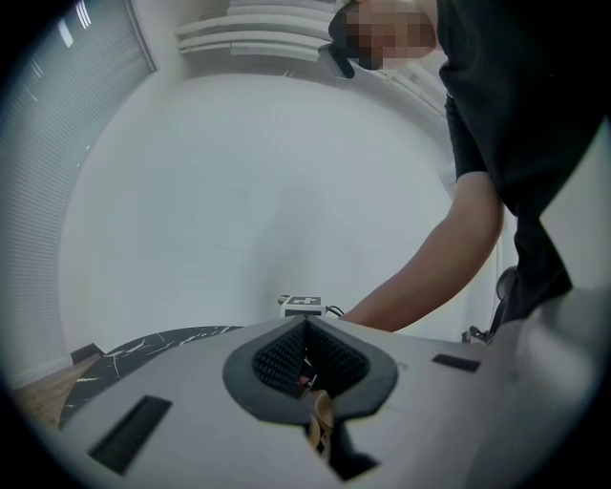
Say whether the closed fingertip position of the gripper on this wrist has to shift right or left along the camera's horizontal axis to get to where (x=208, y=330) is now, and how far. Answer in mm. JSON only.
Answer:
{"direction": "left", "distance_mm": 394}

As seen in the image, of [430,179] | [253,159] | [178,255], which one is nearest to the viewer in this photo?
[178,255]

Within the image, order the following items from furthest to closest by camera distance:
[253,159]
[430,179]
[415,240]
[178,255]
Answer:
[430,179]
[415,240]
[253,159]
[178,255]

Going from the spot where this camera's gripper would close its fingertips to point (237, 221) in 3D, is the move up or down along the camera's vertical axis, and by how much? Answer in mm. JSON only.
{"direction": "up", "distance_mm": 168}

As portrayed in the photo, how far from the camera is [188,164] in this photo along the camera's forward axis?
2.086 ft

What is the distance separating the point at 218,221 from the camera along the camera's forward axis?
0.635 meters

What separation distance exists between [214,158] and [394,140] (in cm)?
138.0

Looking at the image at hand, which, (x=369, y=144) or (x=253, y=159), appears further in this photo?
(x=369, y=144)

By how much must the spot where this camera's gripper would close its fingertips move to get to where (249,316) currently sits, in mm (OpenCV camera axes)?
(-268, 283, 497)

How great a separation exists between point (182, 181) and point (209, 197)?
218mm

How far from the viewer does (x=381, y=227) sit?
2.620 ft

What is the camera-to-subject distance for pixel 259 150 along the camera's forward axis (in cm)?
72.2

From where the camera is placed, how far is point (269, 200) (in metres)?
0.695

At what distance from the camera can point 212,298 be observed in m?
0.585

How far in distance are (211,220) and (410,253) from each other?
1.184m

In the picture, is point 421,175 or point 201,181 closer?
point 201,181

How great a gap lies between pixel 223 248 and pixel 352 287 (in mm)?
670

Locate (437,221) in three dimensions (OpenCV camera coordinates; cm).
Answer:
(108.8, -19.5, 93.1)

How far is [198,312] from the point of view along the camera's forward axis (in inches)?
22.08

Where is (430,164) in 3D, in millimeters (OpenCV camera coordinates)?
(1209, -778, 1030)

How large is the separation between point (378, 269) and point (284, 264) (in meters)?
0.525

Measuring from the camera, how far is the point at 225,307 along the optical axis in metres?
0.592

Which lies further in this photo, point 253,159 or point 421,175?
point 421,175

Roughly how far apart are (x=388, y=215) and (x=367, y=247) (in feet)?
0.903

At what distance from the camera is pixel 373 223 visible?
0.792 metres

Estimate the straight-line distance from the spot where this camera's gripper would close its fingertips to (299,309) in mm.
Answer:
93

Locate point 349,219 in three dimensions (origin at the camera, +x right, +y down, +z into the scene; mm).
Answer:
(244, -140, 764)
